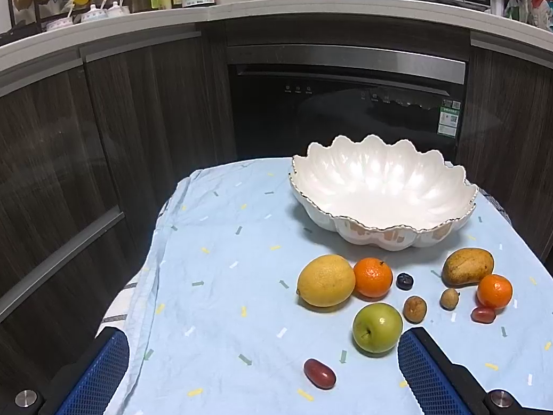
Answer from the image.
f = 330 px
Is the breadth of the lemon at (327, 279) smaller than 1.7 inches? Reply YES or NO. NO
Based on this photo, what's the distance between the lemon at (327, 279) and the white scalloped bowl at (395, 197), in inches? 10.5
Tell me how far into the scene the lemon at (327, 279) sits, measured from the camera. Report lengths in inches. 12.8
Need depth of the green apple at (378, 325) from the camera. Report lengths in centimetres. 27.8
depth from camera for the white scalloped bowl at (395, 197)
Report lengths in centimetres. 51.4
